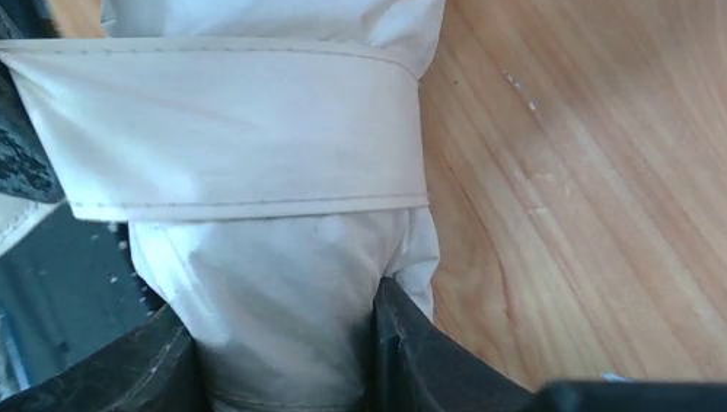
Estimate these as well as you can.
- Distance between point <682, 200> and point <252, 355> please
[A] 17.0 cm
[B] 9.8 cm
[C] 5.7 cm
[D] 3.3 cm
- B
- Distance between point <211, 411> and point <60, 357> please
[A] 13.1 cm
[B] 8.5 cm
- A
- Distance between point <436, 367> and point <3, 25> please
[A] 25.0 cm
[B] 14.2 cm
[C] 8.1 cm
[D] 4.6 cm
- C
- Identify whichever of point <211, 411> and point <60, 357> lies farther from the camera.
[A] point <60, 357>
[B] point <211, 411>
- A
